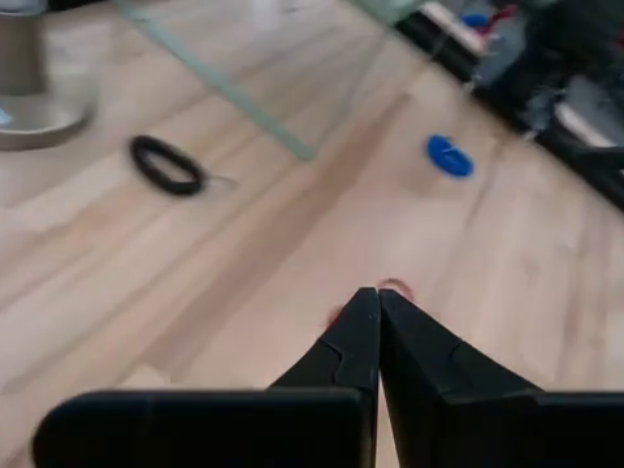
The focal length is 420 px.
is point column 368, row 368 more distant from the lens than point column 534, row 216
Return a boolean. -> False
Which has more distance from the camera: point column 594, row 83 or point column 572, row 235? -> Point column 594, row 83.
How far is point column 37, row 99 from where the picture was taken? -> 11.2 inches.
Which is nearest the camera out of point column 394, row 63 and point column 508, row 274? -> Point column 508, row 274.
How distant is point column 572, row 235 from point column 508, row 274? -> 5.9 inches.
